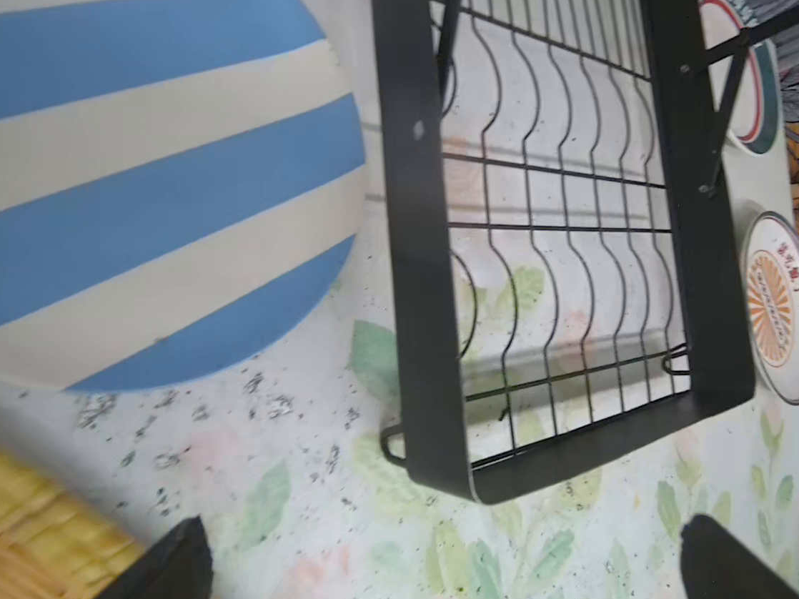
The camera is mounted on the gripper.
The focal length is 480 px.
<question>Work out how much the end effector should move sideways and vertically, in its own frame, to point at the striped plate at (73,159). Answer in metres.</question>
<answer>The gripper should go 0.144 m left and 0.041 m up.</answer>
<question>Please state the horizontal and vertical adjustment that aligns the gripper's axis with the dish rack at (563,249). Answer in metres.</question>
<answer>In the tool frame, pointing the fingers straight at the dish rack at (563,249) calls for a shift of 0.087 m right and 0.055 m down.</answer>
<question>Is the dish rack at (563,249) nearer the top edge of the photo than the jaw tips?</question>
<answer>Yes.</answer>
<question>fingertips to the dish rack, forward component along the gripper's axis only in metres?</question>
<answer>0.260 m or so.</answer>
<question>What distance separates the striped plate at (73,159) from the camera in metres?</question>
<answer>Depth: 0.187 m.</answer>
